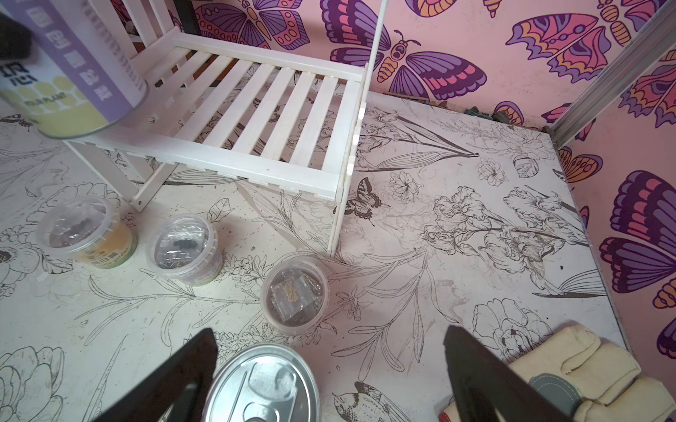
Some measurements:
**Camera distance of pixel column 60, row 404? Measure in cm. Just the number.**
23.1

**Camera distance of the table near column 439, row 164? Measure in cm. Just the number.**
44.2

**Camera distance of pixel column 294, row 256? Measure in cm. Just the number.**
32.8

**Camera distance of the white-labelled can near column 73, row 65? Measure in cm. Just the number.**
13.6

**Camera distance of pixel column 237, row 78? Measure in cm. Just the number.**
31.3

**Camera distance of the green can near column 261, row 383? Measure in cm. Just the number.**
15.3

